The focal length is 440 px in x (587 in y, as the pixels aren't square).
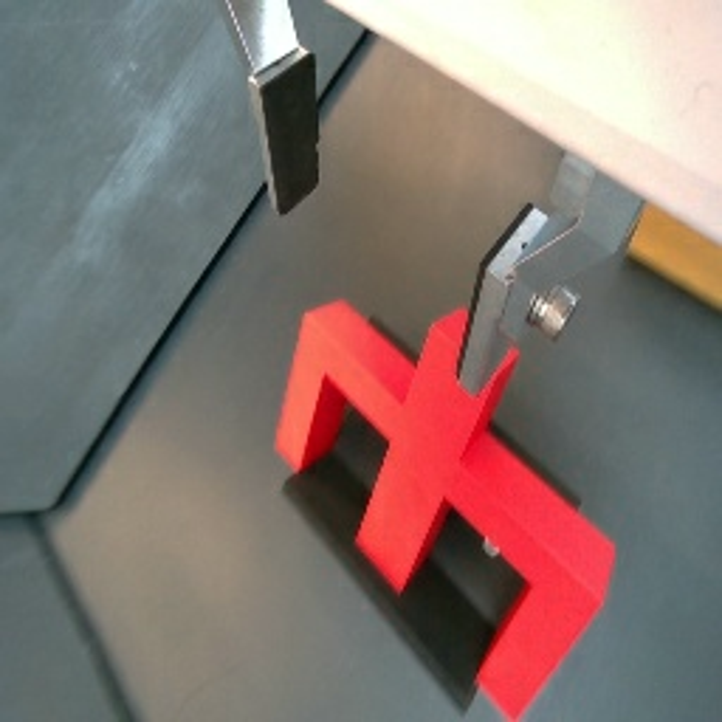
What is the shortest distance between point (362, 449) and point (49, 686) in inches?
8.55

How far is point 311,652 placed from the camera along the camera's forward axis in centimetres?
25.0

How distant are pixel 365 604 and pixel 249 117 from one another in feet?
0.872

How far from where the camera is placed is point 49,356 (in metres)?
0.301

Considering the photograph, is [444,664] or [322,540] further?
[322,540]

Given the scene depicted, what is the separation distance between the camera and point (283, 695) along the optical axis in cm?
24.8

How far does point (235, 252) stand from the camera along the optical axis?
334 millimetres

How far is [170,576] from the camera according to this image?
28.5cm

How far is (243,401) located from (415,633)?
16.1cm

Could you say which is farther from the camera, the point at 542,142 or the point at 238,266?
the point at 238,266

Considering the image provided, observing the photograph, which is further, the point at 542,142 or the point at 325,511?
the point at 542,142

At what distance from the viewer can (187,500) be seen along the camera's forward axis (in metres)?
0.295

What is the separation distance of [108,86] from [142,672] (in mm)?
291

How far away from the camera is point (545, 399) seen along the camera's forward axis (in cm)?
25.0

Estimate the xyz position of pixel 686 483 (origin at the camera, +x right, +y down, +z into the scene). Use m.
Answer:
(0.169, 0.047, 0.221)

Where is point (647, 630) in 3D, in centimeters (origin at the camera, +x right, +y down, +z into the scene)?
(14.2, 9.8, 21.1)

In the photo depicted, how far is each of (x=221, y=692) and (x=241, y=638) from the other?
25mm

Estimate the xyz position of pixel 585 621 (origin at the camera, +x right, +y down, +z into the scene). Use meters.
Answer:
(0.086, 0.073, 0.162)

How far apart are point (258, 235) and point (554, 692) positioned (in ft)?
0.932

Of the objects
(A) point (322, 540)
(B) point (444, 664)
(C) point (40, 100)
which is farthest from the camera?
(C) point (40, 100)

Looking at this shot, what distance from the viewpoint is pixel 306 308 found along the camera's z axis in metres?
0.306

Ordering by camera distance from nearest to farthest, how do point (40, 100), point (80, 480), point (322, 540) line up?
1. point (322, 540)
2. point (40, 100)
3. point (80, 480)

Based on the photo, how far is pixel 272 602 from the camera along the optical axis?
263 millimetres
